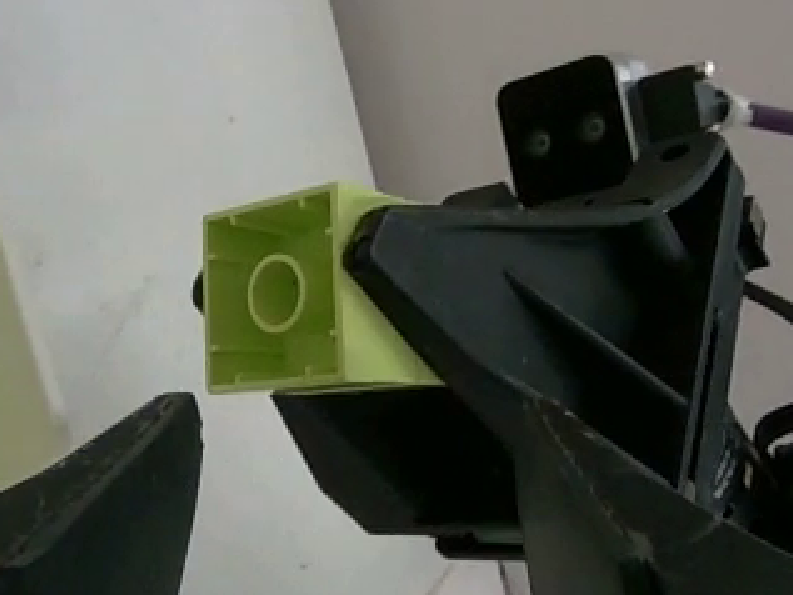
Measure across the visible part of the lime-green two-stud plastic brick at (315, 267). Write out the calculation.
Physical span ≈ 3.2 cm
Endpoints: (312, 191), (322, 389)
Span in the image = sqrt((322 - 312)^2 + (389 - 191)^2) = 198 px
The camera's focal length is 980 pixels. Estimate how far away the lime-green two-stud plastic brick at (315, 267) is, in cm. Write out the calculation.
Depth = focal length * physical span / span in the image = 980 * 3.2 / 198 = 15.8 cm
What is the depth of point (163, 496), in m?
0.127
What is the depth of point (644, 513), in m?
0.096
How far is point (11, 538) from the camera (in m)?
0.089
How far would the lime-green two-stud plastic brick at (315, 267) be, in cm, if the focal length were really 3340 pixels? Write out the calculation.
Depth = focal length * physical span / span in the image = 3340 * 3.2 / 198 = 54.0 cm
